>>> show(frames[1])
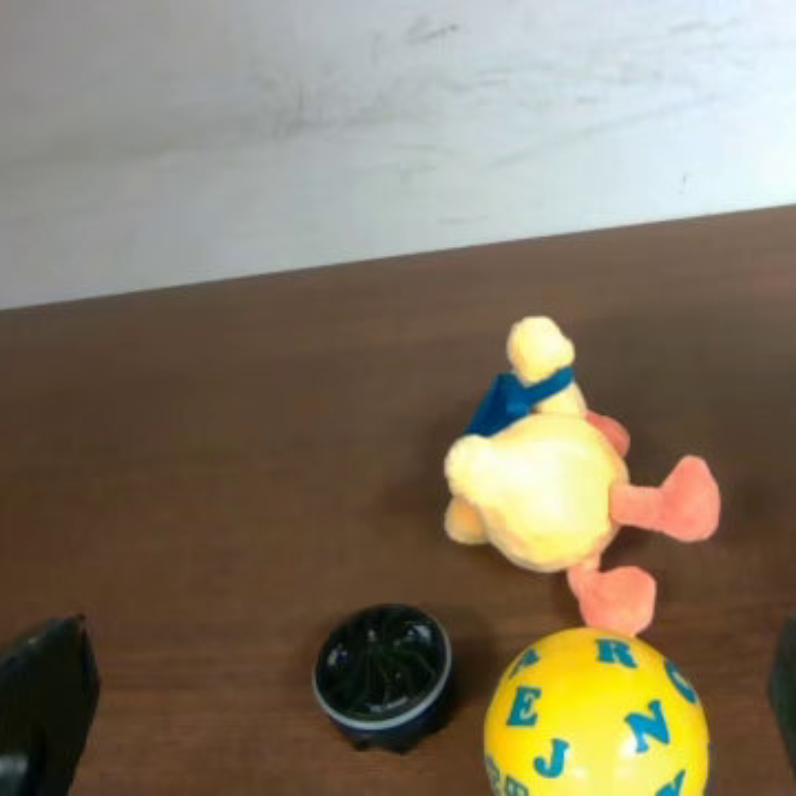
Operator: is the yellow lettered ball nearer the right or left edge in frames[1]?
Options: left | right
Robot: right
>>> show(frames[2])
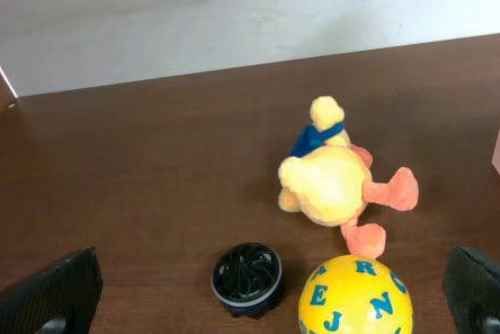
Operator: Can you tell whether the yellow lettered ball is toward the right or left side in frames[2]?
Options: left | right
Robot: right
